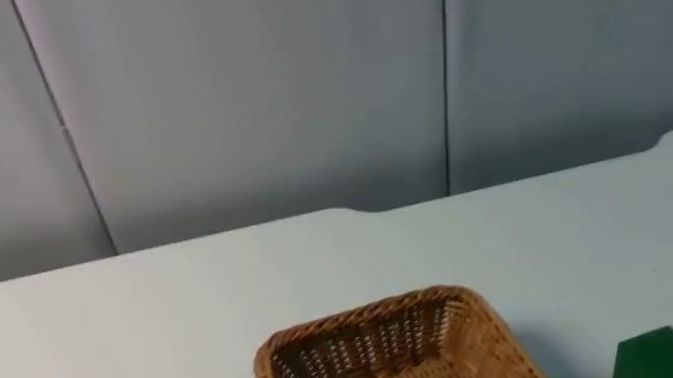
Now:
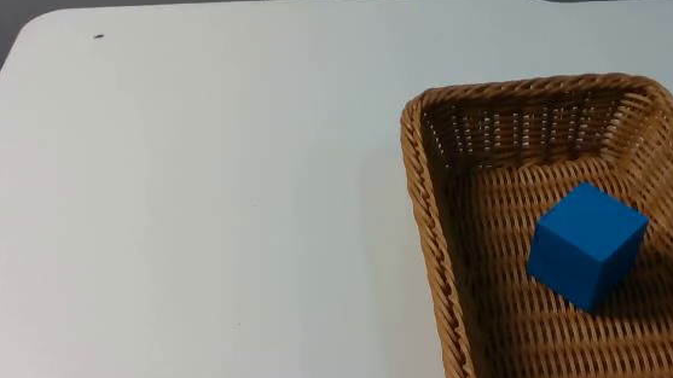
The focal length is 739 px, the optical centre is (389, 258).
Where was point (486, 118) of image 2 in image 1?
[332, 347]
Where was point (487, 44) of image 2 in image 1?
[323, 263]
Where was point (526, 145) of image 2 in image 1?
[373, 361]
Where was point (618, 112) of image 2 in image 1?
[444, 318]
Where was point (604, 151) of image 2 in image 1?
[442, 351]
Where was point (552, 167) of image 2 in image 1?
[401, 376]
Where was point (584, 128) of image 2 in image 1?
[419, 336]
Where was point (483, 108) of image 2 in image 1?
[327, 338]
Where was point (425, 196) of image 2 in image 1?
out of view
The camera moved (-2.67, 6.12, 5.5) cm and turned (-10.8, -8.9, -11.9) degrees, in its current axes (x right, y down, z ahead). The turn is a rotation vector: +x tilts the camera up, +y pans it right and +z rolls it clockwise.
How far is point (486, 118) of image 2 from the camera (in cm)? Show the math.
Same point in image 1: (332, 347)
Lens distortion: small
Without the rotation = (332, 347) rotated by (10.8, 8.9, 11.9) degrees = (444, 206)
Shift in y = 206 − 118 = 88 px
Pixels from centre = 206 − 258 = -52 px
Depth = (focal length × move down − pixels from centre × move ahead) / shift = (739 × 6.12 − (-52) × 5.5) / 88 = (4522.68 − (-286)) / 88 = 4808.68 / 88 = 54.6 cm
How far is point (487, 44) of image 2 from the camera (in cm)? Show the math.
Same point in image 1: (323, 263)
Lens distortion: small
Without the rotation = (323, 263) rotated by (10.8, 8.9, 11.9) degrees = (452, 121)
Shift in y = 121 − 44 = 77 px
Pixels from centre = 121 − 258 = -137 px
Depth = (focal length × move down − pixels from centre × move ahead) / shift = (739 × 6.12 − (-137) × 5.5) / 77 = (4522.68 − (-753.5)) / 77 = 5276.18 / 77 = 68.5 cm
